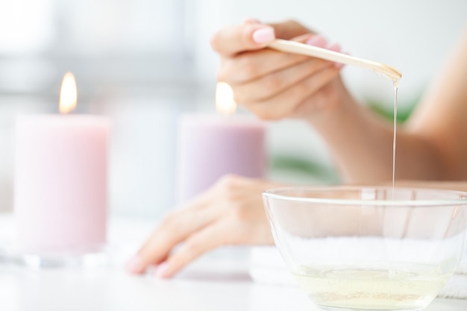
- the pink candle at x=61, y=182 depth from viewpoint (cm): 83.9
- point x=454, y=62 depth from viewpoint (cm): 118.3
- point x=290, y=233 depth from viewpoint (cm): 64.0
